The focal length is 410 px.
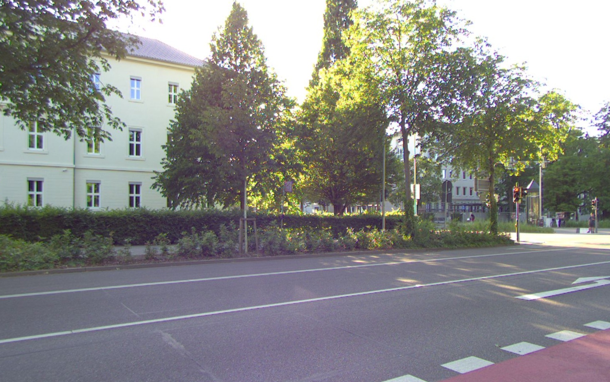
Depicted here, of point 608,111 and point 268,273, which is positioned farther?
point 608,111

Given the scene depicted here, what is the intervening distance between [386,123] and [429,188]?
4539 centimetres

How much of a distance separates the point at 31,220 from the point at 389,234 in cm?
1465

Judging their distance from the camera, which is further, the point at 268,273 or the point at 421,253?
the point at 421,253

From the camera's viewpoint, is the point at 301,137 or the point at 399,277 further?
the point at 301,137

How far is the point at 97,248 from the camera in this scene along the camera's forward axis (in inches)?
454

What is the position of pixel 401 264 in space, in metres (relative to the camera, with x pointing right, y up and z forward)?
(2.64, -1.95, 11.62)

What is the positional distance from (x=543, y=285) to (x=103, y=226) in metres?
15.6

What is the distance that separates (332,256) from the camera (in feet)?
46.0

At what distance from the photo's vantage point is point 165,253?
13320mm

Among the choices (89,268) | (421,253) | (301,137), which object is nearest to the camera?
(89,268)

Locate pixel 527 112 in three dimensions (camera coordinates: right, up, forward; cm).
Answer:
(1146, 385, 2269)

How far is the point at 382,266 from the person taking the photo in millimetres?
11192

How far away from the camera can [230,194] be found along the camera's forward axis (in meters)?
22.0

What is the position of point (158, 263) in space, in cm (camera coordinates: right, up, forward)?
(-429, -203, 1174)

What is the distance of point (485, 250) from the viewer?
16.7 m

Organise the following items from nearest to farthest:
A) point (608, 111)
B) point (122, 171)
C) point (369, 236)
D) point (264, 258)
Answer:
point (264, 258), point (369, 236), point (122, 171), point (608, 111)

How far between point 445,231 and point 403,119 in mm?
5701

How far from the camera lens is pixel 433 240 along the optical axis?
1968 centimetres

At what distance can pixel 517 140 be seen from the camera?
20698 mm

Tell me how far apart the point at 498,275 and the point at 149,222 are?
14.0 meters

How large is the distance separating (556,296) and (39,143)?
102 feet

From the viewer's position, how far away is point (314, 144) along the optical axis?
24.6 m
